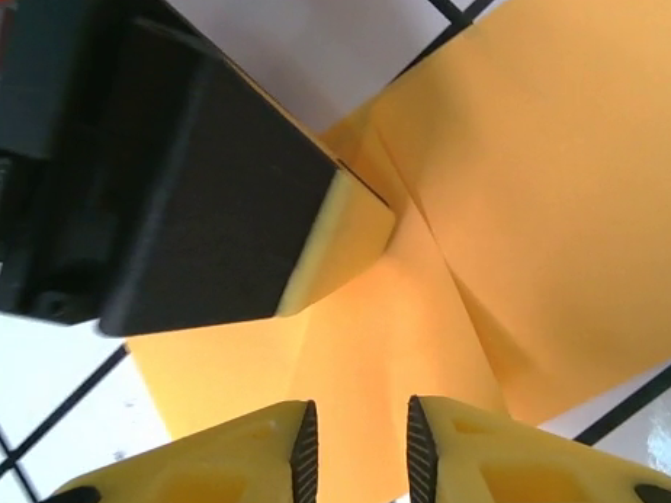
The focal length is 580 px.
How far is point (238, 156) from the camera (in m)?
0.11
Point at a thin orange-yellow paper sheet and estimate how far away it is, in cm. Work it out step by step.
Pixel: (594, 167)
Edges: (393, 83), (613, 386)
Span in pixels = √((613 − 393)² + (386 − 83)²) = 374 px
Physical span ≈ 9.5 cm
Distance from the camera = focal length × physical span / span in pixels = 580 × 9.5 / 374 = 14.7 cm
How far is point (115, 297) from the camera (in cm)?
11.0
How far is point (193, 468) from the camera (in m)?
0.07
